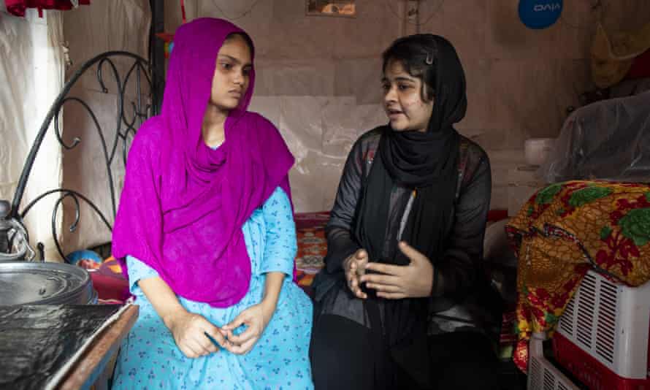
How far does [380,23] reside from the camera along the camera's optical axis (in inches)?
155

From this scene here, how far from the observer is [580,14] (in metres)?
3.98

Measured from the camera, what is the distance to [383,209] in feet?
4.67

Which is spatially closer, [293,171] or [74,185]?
[74,185]

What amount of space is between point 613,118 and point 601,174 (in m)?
0.25

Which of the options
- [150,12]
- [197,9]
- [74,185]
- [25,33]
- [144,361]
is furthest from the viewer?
[197,9]

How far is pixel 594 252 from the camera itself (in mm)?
1210

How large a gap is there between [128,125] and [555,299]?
89.2 inches

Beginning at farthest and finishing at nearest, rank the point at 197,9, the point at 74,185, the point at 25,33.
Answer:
the point at 197,9, the point at 74,185, the point at 25,33

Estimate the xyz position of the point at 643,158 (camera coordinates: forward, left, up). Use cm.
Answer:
(172, -123, 14)

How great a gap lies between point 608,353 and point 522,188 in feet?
7.51

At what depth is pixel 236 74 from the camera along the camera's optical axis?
4.36 ft

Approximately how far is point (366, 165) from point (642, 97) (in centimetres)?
119

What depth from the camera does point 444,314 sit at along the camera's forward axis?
1.35 meters

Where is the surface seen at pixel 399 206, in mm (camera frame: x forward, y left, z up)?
(1431, -240, -36)

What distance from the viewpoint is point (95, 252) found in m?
2.40

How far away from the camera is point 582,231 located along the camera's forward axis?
125 centimetres

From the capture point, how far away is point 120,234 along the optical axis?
3.90 ft

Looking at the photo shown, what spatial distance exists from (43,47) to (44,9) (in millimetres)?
144

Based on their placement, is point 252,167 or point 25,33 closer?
point 252,167

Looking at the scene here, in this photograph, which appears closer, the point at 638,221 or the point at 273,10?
the point at 638,221

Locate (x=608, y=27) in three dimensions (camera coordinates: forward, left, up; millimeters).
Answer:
(3988, -2536, 1498)

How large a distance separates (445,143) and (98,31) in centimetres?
198
